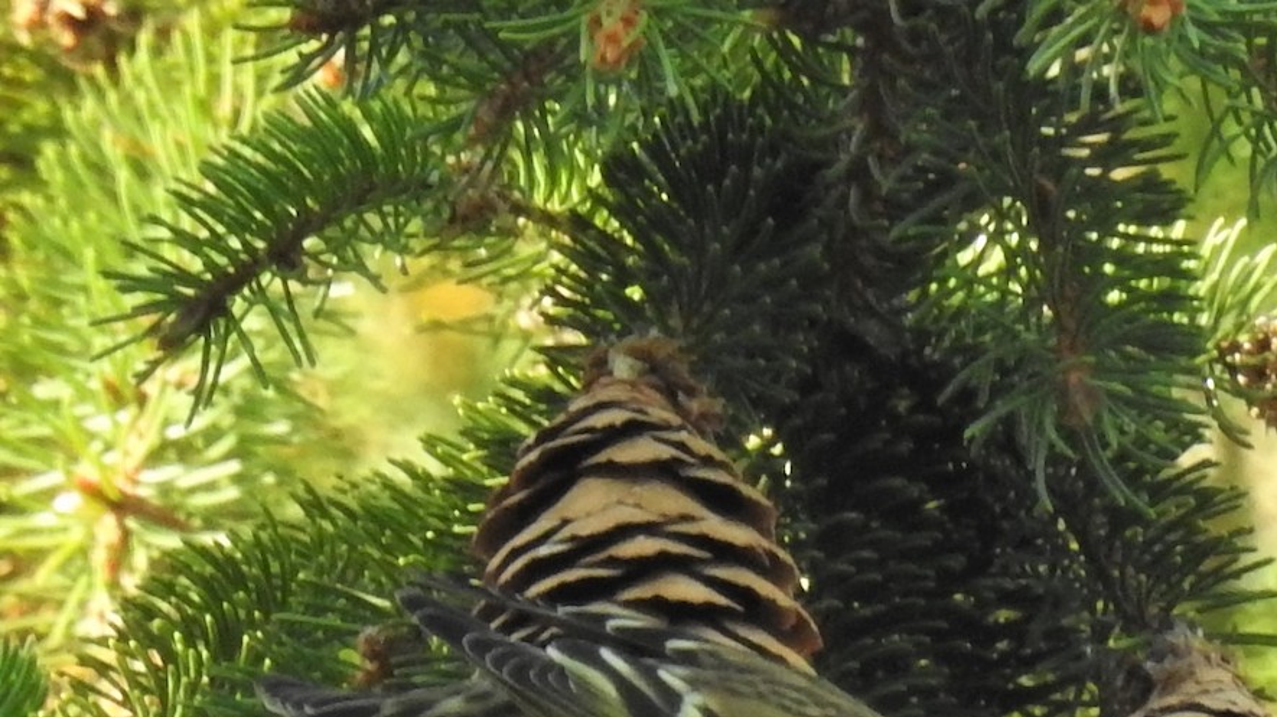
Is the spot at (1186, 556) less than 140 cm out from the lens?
yes
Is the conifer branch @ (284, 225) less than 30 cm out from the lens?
no
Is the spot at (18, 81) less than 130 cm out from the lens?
yes
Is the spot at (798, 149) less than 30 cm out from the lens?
no
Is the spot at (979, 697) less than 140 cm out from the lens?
yes
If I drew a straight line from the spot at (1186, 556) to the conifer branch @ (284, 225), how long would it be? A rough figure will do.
about 14 cm
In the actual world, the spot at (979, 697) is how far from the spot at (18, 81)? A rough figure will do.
about 24 cm
